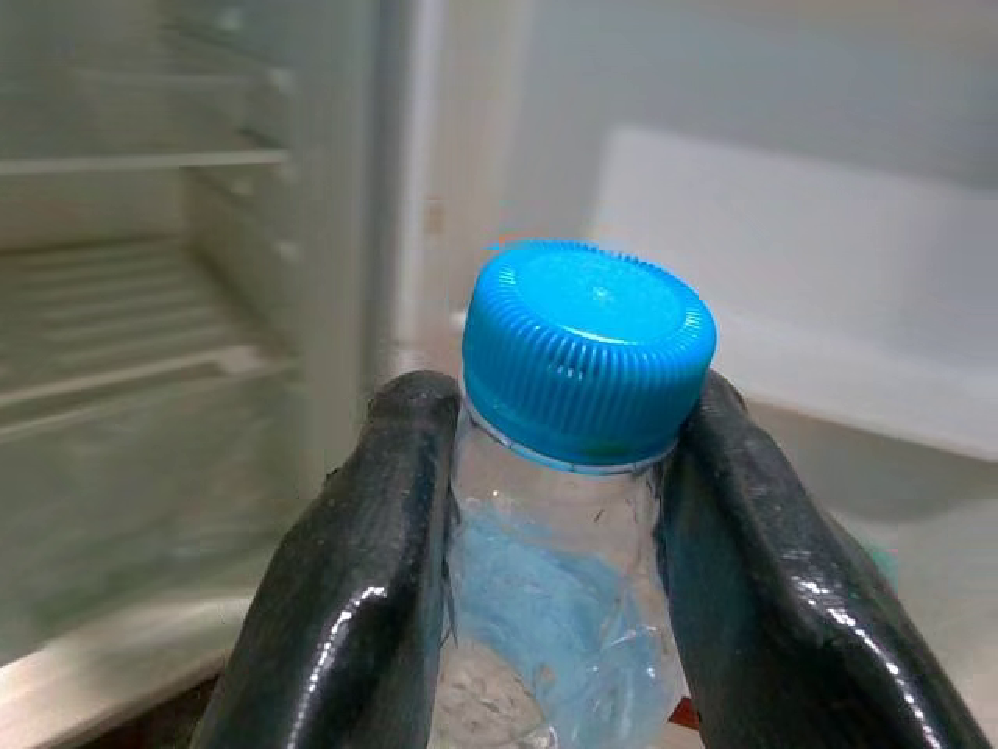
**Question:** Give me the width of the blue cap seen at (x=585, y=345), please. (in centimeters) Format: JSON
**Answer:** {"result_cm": 3.0}

